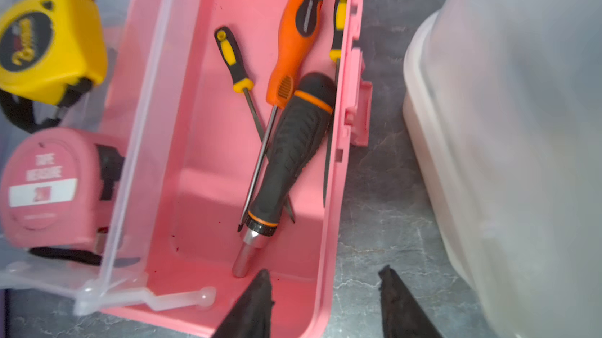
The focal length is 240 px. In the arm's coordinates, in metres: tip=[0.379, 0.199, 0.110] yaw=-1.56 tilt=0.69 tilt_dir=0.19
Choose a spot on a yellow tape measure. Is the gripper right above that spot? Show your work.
Yellow tape measure: at (48, 42)
Going straight down, the gripper lands at: (329, 274)
Error right in the image ≈ -0.147 m
Error up in the image ≈ 0.108 m
Image right, in the arm's axes = (cos(yaw), sin(yaw)) = (cos(-1.56), sin(-1.56)) = (0.011, -1.000)
Image up, in the arm's axes = (-sin(yaw), cos(yaw)) = (1.000, 0.011)
Move = error right × image right + error up × image up = -0.147 × (0.011, -1.000) + 0.108 × (1.000, 0.011) = (0.106, 0.148) m
New position = tip + move = (0.379, 0.199) + (0.106, 0.148) = (0.485, 0.347) m
Distance to move = √(0.106² + 0.148²) = 0.182 m
Lined up (within 0.02 m)? 0.182 ≥ 0.02, so no
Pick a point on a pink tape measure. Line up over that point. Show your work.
Pink tape measure: at (48, 188)
Going straight down, the gripper lands at: (329, 274)
Error right in the image ≈ -0.132 m
Error up in the image ≈ 0.035 m
Image right, in the arm's axes = (cos(yaw), sin(yaw)) = (cos(-1.56), sin(-1.56)) = (0.011, -1.000)
Image up, in the arm's axes = (-sin(yaw), cos(yaw)) = (1.000, 0.011)
Move = error right × image right + error up × image up = -0.132 × (0.011, -1.000) + 0.035 × (1.000, 0.011) = (0.034, 0.132) m
New position = tip + move = (0.379, 0.199) + (0.034, 0.132) = (0.413, 0.331) m
Distance to move = √(0.034² + 0.132²) = 0.136 m
Lined up before the move (within 0.02 m)? 0.136 ≥ 0.02, so no
